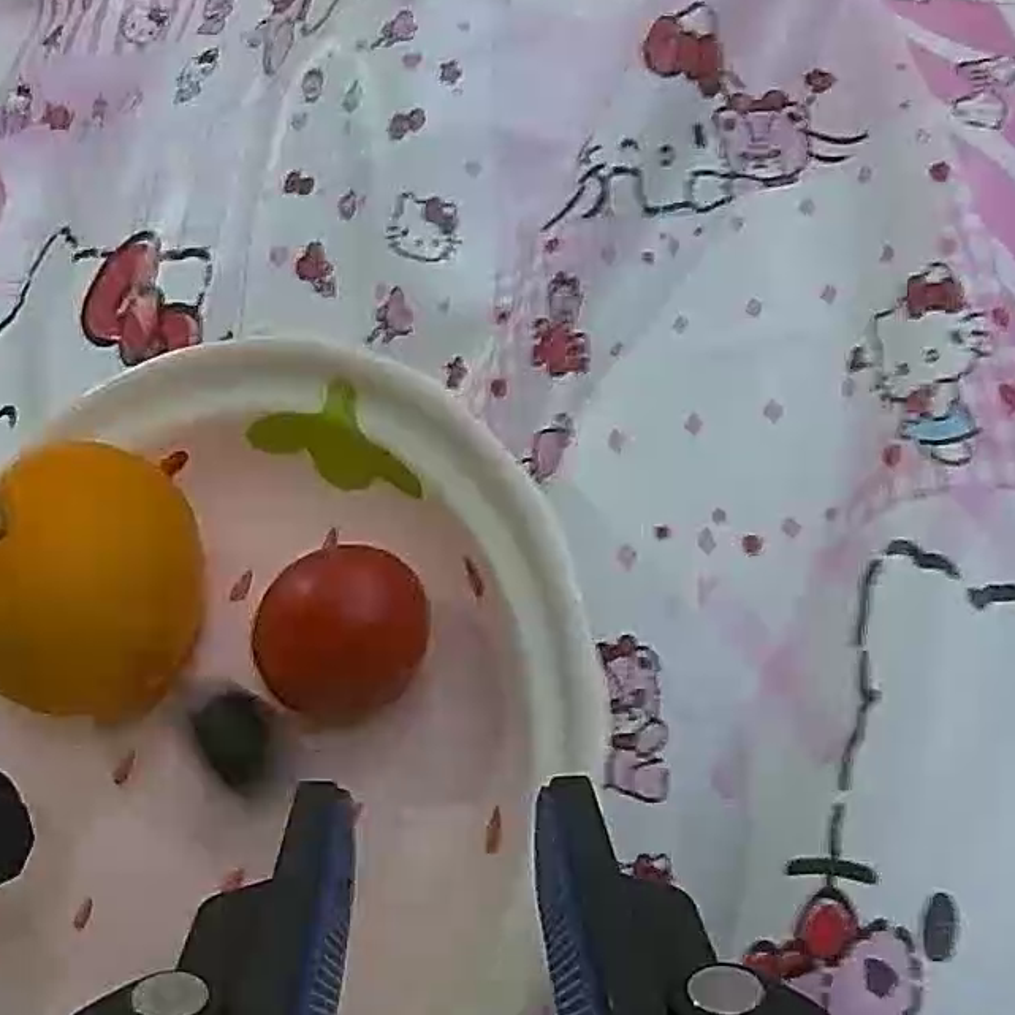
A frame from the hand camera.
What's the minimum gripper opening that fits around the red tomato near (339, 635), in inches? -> 1.3 inches
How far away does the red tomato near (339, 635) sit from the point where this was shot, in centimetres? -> 18.3 centimetres
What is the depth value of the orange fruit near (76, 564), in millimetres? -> 189 millimetres
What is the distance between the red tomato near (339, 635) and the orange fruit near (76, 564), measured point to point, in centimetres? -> 5.7 centimetres
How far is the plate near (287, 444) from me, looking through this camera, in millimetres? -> 219 millimetres
